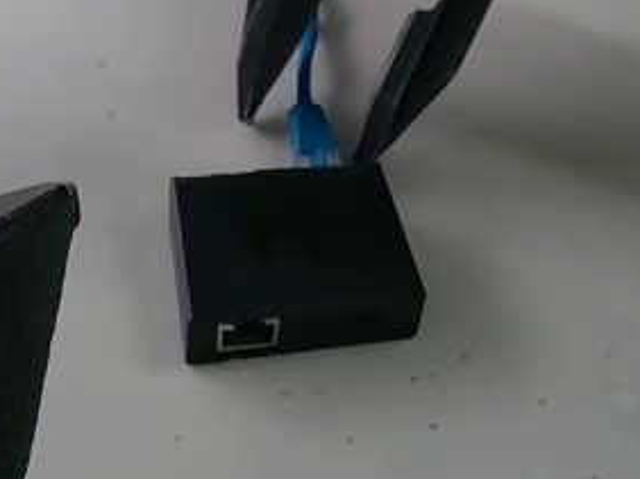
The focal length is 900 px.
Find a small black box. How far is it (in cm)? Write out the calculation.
Location: (293, 259)
Edges: (178, 272), (408, 246)
Apparent span = √((408 − 178)² + (272 − 246)²) = 231 px
Actual span ≈ 5.5 cm
Distance = focal length × actual span / apparent span = 900 × 5.5 / 231 = 21.4 cm
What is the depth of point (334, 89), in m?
0.279
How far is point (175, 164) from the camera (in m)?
0.252
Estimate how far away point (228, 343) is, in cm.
19.9
